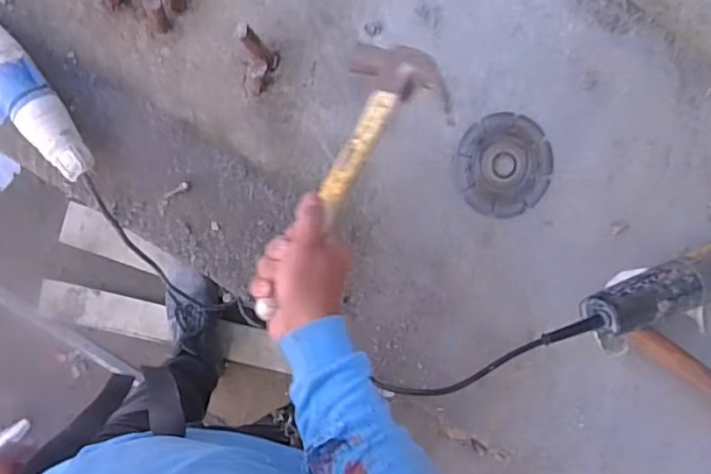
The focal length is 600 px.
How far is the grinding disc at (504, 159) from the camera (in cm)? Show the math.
Endpoints: (504, 111), (504, 219)
Physical size ≈ 11.4 cm
Size in the image = 219 − 111 = 108 px
Depth = focal length × physical size ÷ size in the image = 600 × 11.4 ÷ 108 = 63.3 cm
